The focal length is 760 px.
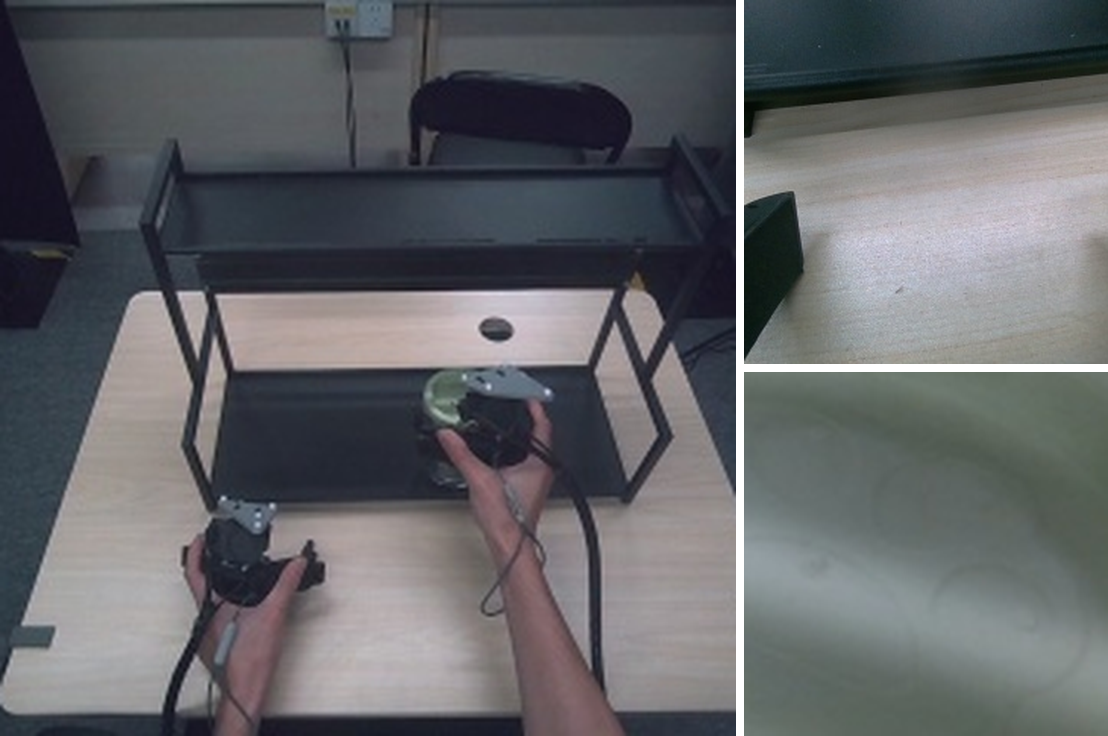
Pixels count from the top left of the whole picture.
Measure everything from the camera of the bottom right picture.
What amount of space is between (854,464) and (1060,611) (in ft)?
0.11

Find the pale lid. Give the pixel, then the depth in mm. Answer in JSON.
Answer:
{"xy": [847, 601], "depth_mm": 89}

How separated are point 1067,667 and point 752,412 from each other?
0.06 metres

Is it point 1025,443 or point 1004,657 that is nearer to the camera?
point 1004,657

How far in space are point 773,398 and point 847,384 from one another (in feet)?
0.04

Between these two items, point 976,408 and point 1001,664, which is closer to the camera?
point 1001,664

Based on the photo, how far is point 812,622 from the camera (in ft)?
0.28

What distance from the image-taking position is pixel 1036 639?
3.63 inches

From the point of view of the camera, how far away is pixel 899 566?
0.09 m

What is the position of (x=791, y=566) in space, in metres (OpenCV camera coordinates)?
(-0.016, 0.002, 0.090)

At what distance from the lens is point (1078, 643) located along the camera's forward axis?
0.09 metres

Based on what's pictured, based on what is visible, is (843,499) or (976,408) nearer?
(843,499)

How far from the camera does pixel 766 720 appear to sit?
78 mm

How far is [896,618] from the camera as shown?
0.293 ft

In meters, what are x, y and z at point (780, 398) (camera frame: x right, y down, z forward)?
(-0.022, -0.024, 0.115)

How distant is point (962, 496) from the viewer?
104 millimetres

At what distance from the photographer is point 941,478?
4.18 inches

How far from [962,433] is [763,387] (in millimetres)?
31
